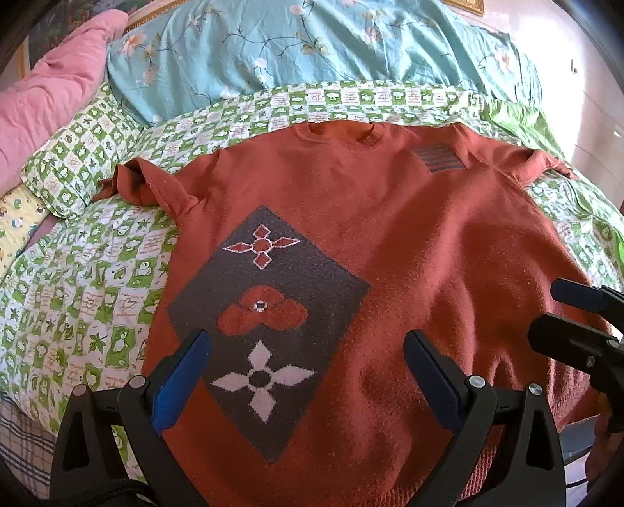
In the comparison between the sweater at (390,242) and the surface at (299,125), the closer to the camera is the sweater at (390,242).
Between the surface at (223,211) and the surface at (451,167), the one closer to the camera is the surface at (223,211).
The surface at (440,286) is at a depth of 0.184 m.
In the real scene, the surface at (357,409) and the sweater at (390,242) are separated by 0.157 m, point to point.
